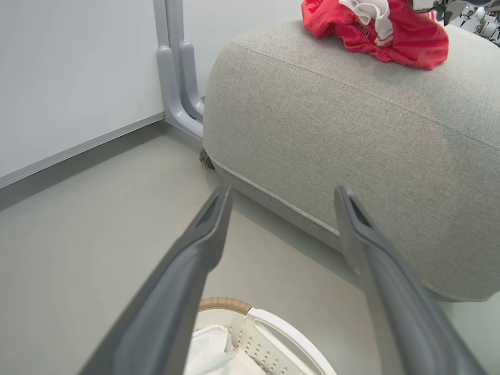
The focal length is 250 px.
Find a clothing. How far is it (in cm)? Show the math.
Pixel: (416, 48)
Endpoints: (302, 13), (448, 40)
Size in the image = √((448 - 302)² + (40 - 13)²) = 148 px
True size ≈ 20.8 cm
Depth = focal length · true size / size in the image = 250 · 20.8 / 148 = 35.1 cm
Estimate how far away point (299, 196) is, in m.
0.413
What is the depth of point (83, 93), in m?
0.471
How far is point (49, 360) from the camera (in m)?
0.313
